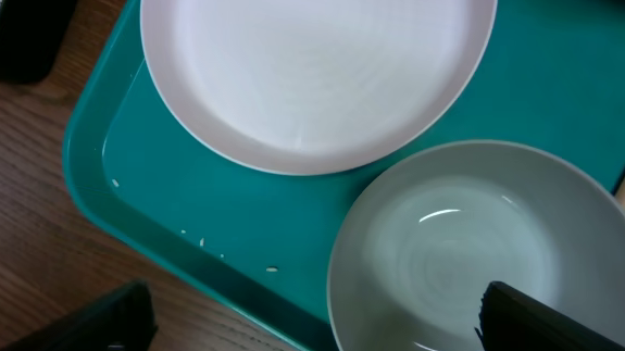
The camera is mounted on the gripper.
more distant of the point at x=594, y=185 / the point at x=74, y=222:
point at x=74, y=222
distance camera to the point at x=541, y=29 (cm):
17.9
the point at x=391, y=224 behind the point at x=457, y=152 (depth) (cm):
3.7
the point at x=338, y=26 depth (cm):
19.8
